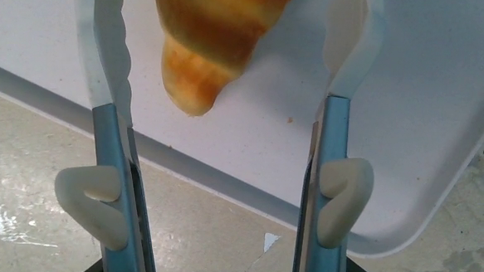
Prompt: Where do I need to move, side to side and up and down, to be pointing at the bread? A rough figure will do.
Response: Move 0 cm to the left and 7 cm up to align with the bread.

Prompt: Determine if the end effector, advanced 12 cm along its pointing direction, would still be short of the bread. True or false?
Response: false

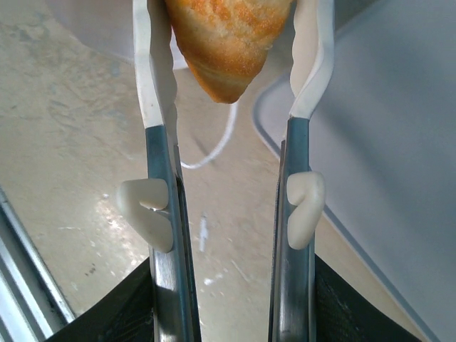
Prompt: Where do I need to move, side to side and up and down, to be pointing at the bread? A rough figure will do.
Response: Move 0 cm to the left and 7 cm up to align with the bread.

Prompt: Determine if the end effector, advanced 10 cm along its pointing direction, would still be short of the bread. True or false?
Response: false

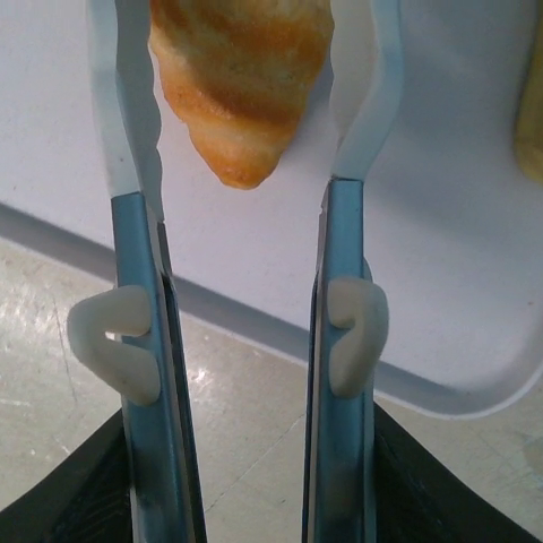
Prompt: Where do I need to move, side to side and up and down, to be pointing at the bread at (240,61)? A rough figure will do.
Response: Move 0 cm to the left and 7 cm up to align with the bread at (240,61).

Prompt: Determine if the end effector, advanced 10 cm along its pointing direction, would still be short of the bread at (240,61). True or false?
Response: false

